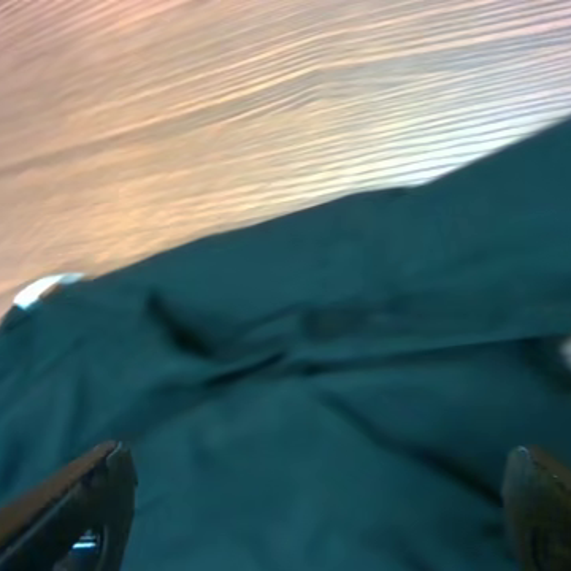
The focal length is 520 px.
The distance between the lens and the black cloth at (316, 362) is 30 centimetres.
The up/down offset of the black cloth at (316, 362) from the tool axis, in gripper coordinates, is 9 centimetres down.
